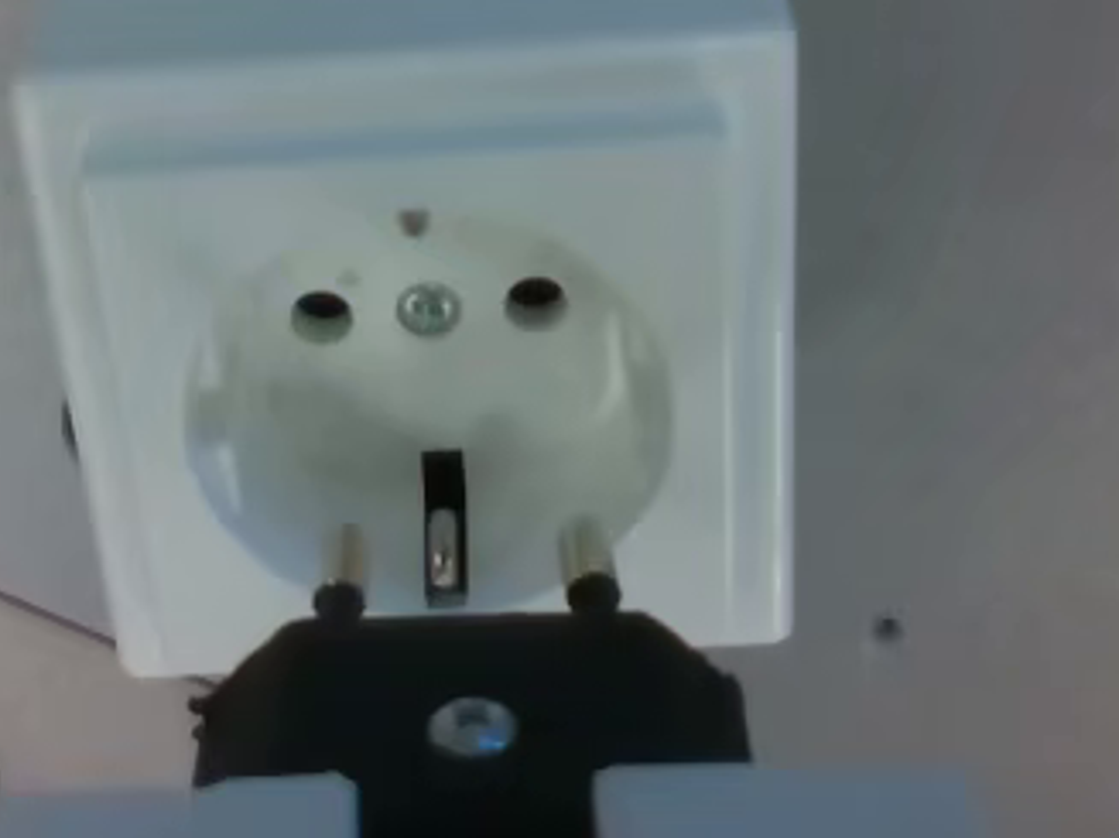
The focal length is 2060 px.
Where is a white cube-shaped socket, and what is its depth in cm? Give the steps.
Pixel: (412, 138)
Edges: (48, 272), (792, 230)
Apparent size = √((792 − 48)² + (272 − 230)²) = 745 px
Actual size ≈ 5.9 cm
Distance = focal length × actual size / apparent size = 2060 × 5.9 / 745 = 16.3 cm
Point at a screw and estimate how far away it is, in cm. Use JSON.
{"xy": [473, 726], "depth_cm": 11.6}
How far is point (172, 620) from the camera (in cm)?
18.1
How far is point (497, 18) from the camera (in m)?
0.161
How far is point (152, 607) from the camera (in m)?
0.181
